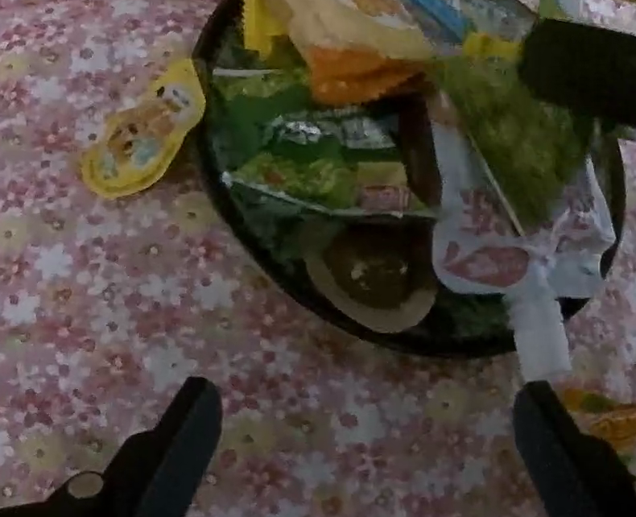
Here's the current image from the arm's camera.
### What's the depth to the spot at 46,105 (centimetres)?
14.7 cm

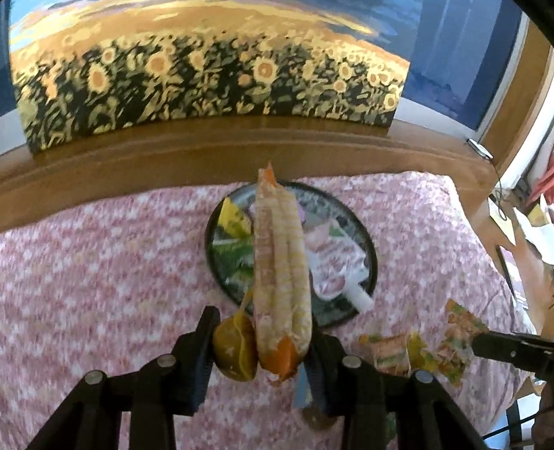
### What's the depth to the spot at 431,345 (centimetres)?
20.5 cm

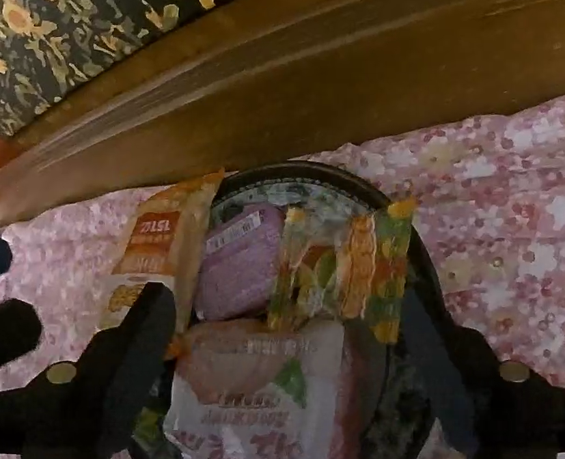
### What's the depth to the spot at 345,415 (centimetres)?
13.4 cm

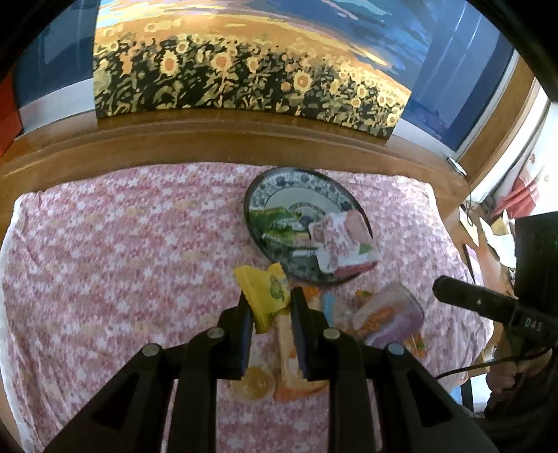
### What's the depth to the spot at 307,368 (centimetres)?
6.5 cm

